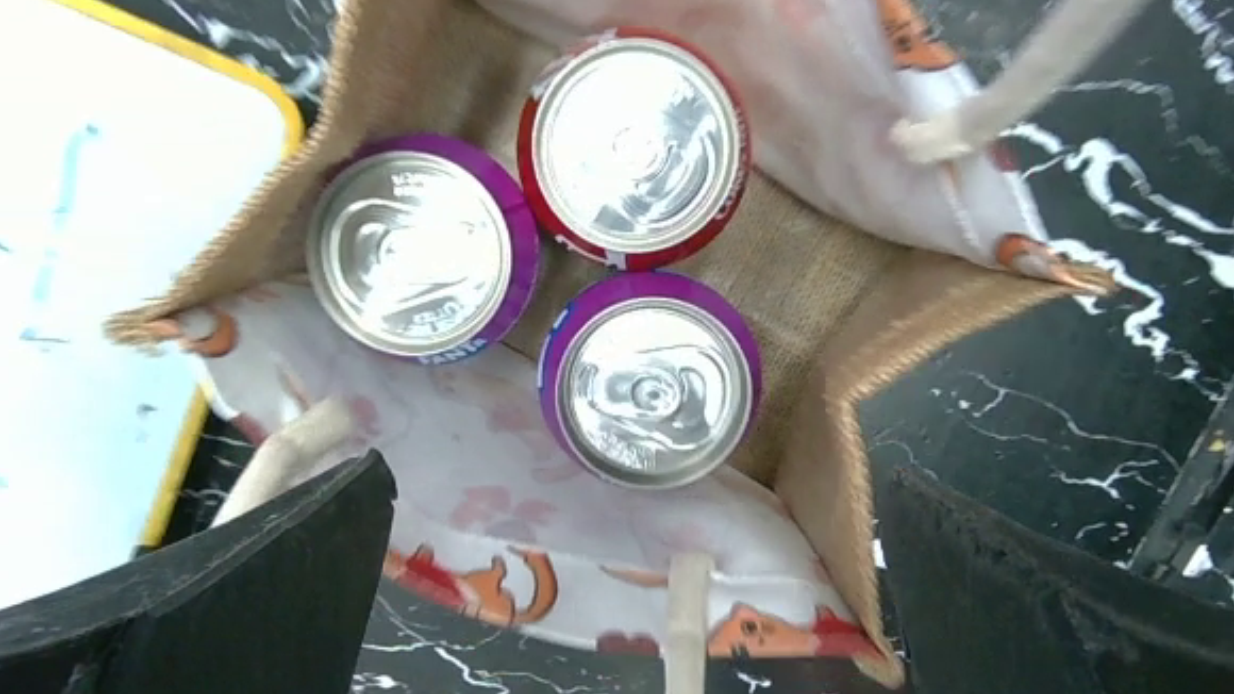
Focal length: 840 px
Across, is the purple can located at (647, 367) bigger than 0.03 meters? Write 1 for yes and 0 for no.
1
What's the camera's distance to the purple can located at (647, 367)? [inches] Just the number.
9.1
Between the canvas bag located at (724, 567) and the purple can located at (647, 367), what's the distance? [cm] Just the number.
6.0
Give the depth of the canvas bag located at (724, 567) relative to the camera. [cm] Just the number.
23.3
